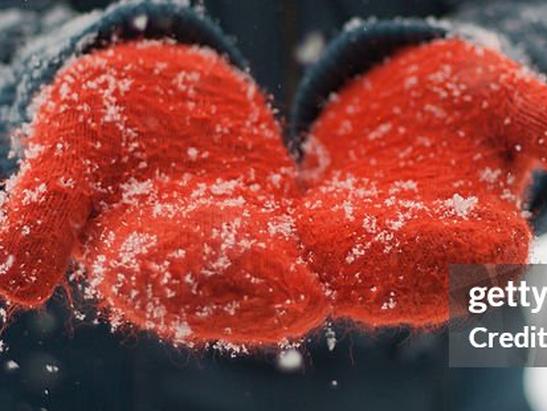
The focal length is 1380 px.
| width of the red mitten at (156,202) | 4.5 in |
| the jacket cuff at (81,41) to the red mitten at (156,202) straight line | 3.6 in |
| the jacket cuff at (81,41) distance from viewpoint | 24.9 in |
